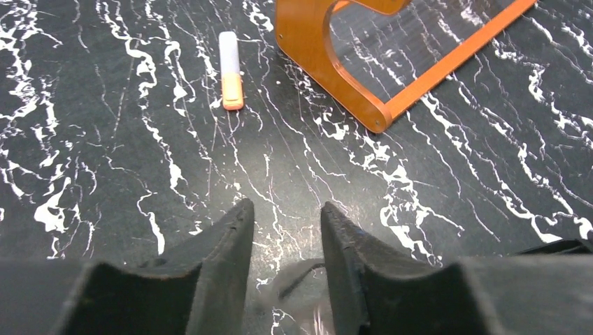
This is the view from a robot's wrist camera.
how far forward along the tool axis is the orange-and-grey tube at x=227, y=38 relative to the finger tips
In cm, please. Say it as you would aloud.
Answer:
thirty centimetres
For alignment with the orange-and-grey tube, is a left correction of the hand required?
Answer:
yes
